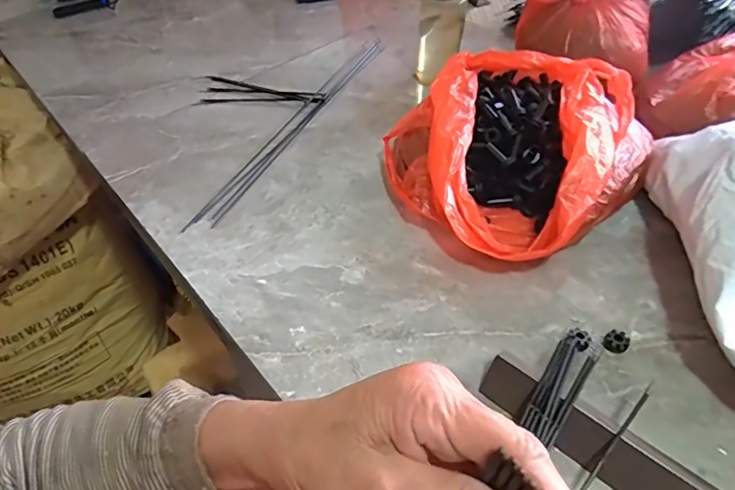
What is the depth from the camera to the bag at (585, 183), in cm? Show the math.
Edge pixels: (382, 149), (652, 149)
Actual span parallel to the image plane ~ 33.2 cm
Apparent span = 652 - 382 = 270 px
Focal length ~ 490 px
Depth = focal length * actual span / apparent span = 490 * 33.2 / 270 = 60.3 cm
